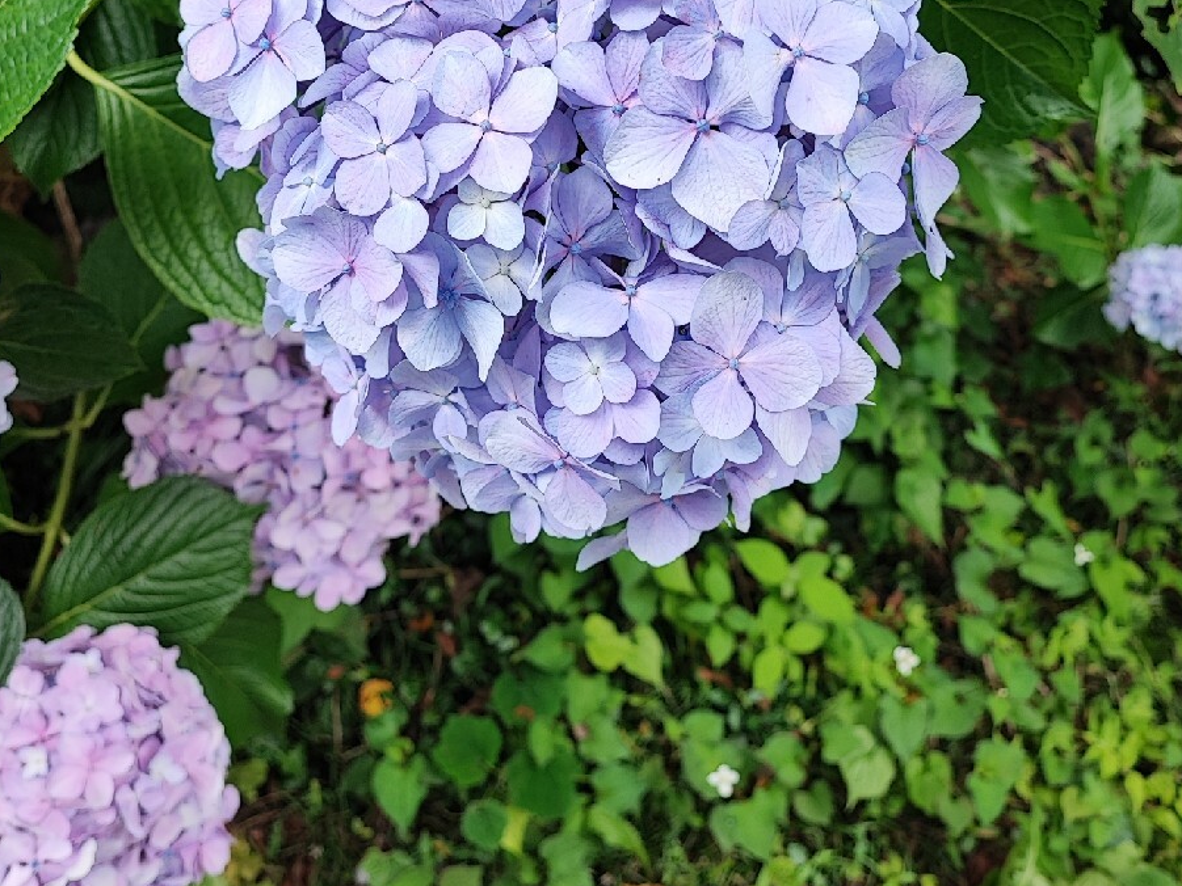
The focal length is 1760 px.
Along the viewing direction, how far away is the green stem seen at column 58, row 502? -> 65 cm
